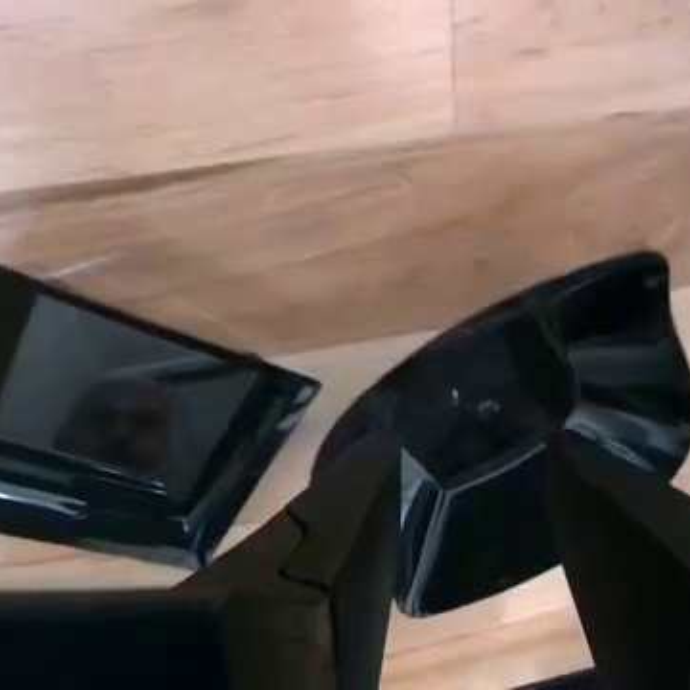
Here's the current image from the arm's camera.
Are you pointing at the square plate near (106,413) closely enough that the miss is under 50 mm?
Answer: no
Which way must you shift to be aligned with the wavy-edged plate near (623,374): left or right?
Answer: right
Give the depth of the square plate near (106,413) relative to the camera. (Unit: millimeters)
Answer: 134
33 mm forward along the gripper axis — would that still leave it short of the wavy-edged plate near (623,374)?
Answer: yes
